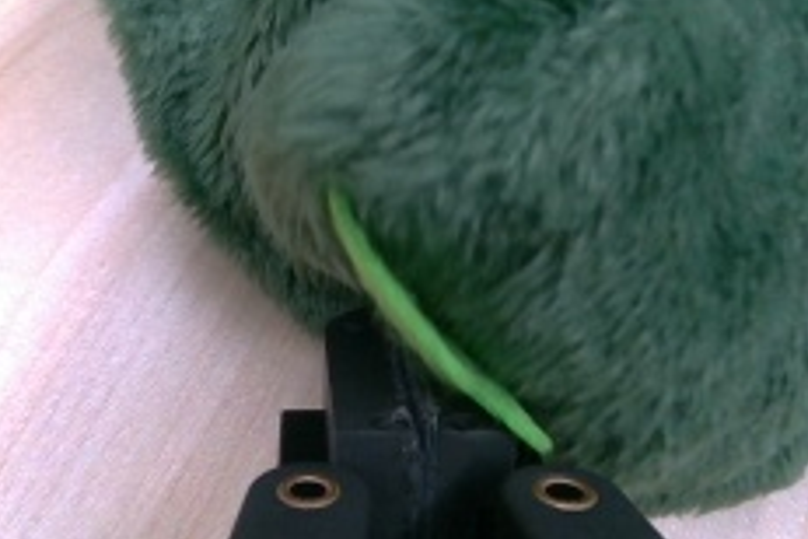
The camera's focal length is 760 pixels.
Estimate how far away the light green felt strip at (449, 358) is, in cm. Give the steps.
True size ≈ 3.1 cm
Edge pixels: (330, 219), (519, 440)
Size in pixels = √((519 - 330)² + (440 - 219)²) = 291 px
Depth = focal length × true size / size in pixels = 760 × 3.1 / 291 = 8.1 cm
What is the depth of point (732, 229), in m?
0.091
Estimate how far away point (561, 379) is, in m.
0.081
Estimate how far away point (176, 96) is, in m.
0.107
